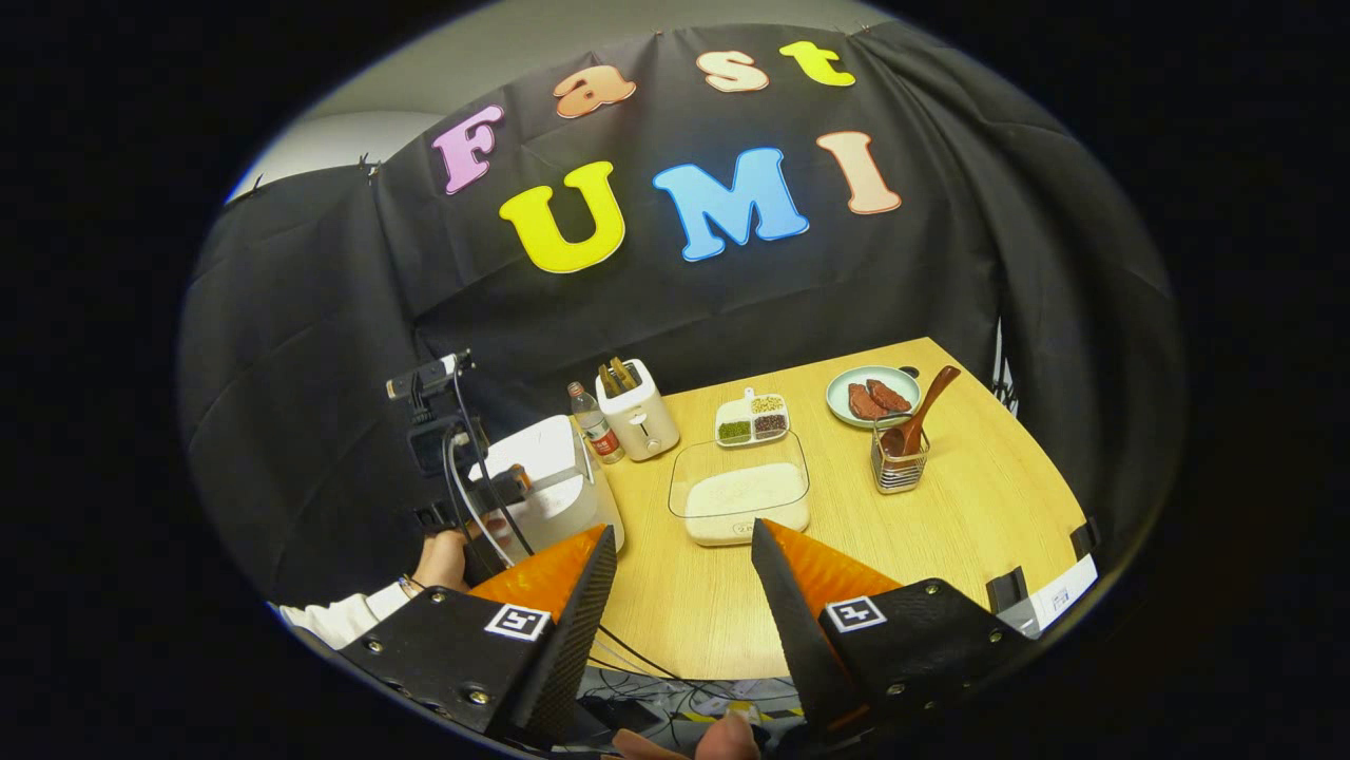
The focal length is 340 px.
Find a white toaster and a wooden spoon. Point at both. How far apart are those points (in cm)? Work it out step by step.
White toaster: at (644, 429), depth ≈ 69.0 cm
Wooden spoon: at (902, 439), depth ≈ 42.1 cm
Offset in the image plane ≈ 40.2 cm
Depth offset = 69.0 - 42.1 = 26.9 cm
Total distance = sqrt(offset in the image plane^2 + depth offset^2) = sqrt(40.2^2 + 26.9^2) = 48.4 cm
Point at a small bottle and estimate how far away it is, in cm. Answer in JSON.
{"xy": [587, 413], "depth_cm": 69.3}
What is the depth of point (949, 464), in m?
0.415
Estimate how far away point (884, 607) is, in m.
0.060
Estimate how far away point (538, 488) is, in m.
0.485
